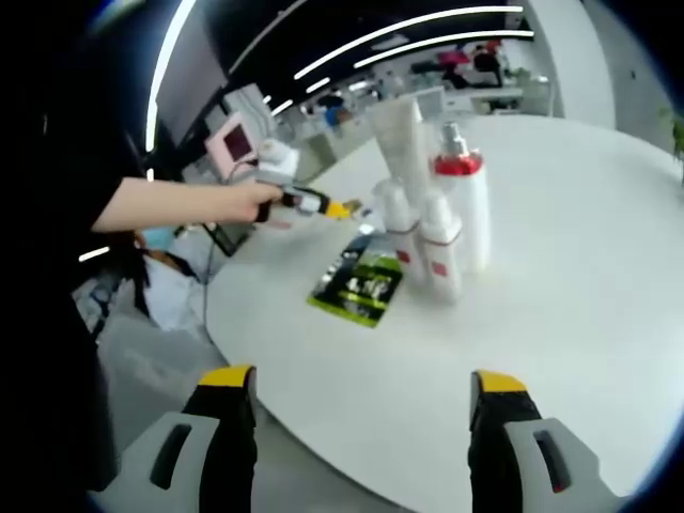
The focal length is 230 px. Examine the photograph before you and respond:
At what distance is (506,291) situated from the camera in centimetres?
19.3

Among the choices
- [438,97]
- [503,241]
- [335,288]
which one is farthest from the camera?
[438,97]

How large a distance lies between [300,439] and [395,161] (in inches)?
10.87

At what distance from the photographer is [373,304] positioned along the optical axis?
25.3 centimetres

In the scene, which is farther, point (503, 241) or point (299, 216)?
point (299, 216)

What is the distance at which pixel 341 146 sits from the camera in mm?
2758

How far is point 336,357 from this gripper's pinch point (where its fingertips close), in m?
0.108

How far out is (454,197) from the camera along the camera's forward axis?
0.163 metres

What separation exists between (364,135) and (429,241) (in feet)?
9.186

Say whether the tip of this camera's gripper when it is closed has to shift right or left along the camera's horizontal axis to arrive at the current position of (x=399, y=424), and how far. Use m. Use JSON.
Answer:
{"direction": "right", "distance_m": 0.023}

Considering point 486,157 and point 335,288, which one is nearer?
point 335,288

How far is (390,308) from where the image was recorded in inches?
9.51

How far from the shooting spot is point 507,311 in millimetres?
179

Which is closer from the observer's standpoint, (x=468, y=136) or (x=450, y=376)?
(x=450, y=376)

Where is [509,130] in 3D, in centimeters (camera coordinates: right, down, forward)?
(48.4, -43.5, 50.0)

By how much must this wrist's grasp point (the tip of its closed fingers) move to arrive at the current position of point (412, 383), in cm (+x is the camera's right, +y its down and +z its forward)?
(3.6, 4.4, 4.6)

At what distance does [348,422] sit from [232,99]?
4.791 m

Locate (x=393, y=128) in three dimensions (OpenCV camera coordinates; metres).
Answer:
(0.032, -0.119, 0.166)

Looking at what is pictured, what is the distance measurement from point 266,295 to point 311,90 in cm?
466.8

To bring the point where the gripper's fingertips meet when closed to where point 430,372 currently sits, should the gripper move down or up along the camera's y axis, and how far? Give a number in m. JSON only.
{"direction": "down", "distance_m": 0.035}

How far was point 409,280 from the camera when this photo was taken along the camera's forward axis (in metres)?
0.244

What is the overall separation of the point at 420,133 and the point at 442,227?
79mm

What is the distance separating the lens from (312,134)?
2947 mm

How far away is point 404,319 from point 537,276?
154mm

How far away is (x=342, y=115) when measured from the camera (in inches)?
101.34

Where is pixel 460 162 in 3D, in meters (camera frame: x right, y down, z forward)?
(0.080, -0.081, 0.149)

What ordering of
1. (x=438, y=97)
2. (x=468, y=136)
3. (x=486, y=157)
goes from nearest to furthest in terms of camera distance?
1. (x=486, y=157)
2. (x=468, y=136)
3. (x=438, y=97)
